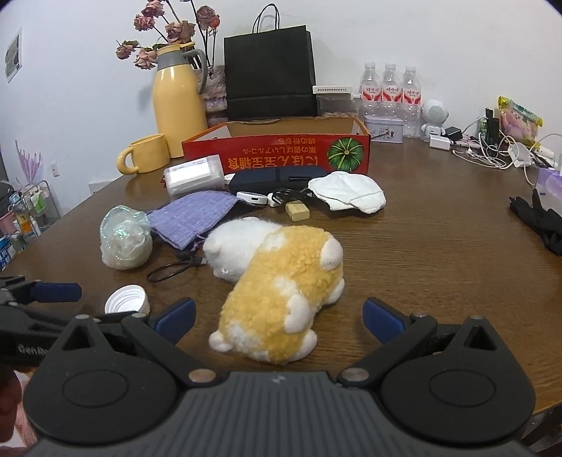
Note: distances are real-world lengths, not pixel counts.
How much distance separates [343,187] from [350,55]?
59.0 centimetres

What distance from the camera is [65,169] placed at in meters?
1.16

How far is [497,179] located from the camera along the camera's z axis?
39.8cm

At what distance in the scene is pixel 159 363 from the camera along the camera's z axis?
6.0 cm

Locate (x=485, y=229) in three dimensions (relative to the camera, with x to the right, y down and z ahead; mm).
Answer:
(264, -9, 261)

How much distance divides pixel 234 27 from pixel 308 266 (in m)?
0.86

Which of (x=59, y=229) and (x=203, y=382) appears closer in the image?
(x=203, y=382)

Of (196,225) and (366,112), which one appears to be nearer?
(196,225)

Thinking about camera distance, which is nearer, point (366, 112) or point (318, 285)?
point (318, 285)

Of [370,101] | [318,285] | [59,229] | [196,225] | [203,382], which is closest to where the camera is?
[203,382]

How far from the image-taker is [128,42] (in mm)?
566

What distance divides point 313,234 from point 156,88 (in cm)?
63.6

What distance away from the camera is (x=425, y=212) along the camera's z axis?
12.06 inches

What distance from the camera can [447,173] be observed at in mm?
428

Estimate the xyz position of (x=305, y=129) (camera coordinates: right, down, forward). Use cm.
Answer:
(6.3, -25.7, 59.7)

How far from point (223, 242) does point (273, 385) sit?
0.520ft

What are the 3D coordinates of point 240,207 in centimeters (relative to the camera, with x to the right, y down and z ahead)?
(-5.3, -3.8, 34.9)

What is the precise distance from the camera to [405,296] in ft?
0.64

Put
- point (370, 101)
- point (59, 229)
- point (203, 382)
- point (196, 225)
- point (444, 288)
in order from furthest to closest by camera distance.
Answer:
point (370, 101), point (59, 229), point (196, 225), point (444, 288), point (203, 382)

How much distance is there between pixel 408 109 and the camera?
63.4 centimetres

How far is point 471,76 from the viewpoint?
541 millimetres

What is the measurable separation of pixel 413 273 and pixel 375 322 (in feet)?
0.40

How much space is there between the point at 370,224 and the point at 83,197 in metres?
1.60
